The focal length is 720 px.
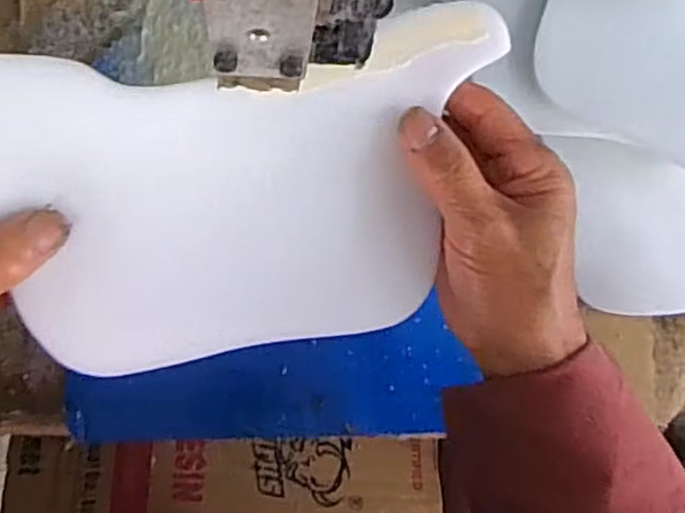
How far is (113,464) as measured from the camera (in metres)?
0.56

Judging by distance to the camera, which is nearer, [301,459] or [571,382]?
[571,382]

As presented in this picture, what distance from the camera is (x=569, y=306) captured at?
0.33 m

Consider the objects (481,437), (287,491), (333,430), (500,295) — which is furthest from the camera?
(287,491)

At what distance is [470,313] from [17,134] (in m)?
0.21

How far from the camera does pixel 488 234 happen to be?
1.044 feet

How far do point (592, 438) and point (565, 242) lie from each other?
0.09 metres

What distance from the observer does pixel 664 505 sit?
0.34 m

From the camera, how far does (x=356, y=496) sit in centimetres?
58.3

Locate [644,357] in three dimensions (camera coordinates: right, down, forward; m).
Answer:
(0.224, 0.076, 0.556)

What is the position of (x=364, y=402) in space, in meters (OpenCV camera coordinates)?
(0.015, 0.104, 0.510)

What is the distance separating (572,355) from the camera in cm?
33.3

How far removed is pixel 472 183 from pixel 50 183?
0.18m

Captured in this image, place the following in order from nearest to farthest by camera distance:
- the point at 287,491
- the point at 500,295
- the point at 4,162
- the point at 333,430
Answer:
the point at 4,162 < the point at 500,295 < the point at 333,430 < the point at 287,491

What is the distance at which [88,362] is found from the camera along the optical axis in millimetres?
309

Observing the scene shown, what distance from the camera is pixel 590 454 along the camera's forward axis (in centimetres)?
33.0

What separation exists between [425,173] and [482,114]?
0.04 meters

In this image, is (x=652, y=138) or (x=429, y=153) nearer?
(x=429, y=153)

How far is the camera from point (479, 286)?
32.9cm

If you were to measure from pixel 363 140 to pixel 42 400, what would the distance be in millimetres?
308

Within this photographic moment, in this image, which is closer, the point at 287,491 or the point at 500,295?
the point at 500,295

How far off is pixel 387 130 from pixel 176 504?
37.1 centimetres

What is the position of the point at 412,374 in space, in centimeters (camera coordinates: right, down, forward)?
(5.0, 8.4, 51.6)
